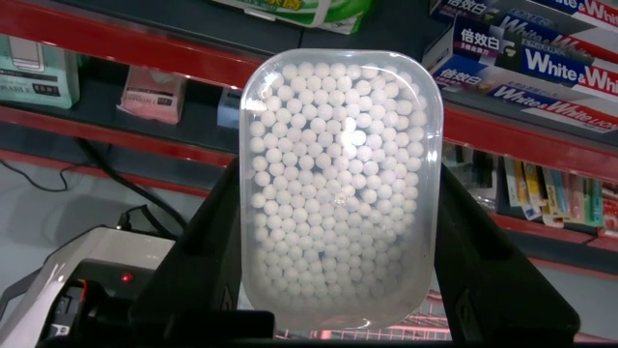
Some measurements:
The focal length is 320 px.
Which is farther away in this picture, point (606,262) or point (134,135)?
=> point (606,262)
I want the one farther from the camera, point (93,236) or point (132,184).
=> point (132,184)
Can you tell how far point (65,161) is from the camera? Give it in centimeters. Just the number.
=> 109.9
